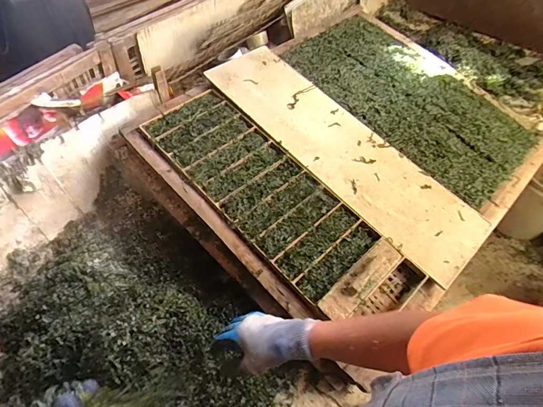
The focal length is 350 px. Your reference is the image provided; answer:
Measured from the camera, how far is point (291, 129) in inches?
35.87

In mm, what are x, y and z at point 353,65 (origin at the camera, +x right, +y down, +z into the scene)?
(254, -430, 1103)

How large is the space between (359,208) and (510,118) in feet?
2.388

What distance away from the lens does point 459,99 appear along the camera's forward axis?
1.103 meters

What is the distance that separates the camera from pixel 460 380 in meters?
0.222

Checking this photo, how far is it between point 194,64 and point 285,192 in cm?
54.2

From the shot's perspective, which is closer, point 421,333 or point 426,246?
point 421,333

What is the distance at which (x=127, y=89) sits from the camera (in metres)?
0.987

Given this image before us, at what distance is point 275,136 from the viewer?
903 mm

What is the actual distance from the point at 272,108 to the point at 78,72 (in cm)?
49.3

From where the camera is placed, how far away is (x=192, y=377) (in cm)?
63.5

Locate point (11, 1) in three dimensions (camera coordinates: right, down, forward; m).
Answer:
(-0.927, -0.719, 1.264)

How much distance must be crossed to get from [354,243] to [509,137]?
690 millimetres

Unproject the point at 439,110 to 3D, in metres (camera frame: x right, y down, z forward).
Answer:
(0.505, -0.281, 1.067)

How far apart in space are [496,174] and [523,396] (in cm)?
95.4

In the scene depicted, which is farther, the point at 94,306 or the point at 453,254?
the point at 453,254

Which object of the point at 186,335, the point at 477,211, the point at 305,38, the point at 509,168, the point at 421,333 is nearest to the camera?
the point at 421,333

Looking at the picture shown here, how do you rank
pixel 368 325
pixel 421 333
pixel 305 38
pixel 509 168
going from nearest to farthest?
pixel 421 333 → pixel 368 325 → pixel 509 168 → pixel 305 38

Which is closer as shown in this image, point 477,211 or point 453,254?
point 453,254

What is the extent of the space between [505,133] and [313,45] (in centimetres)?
65.5

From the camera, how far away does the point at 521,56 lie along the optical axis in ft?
4.672

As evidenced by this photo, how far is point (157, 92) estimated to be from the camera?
95.4 cm

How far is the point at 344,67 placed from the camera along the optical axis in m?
1.098
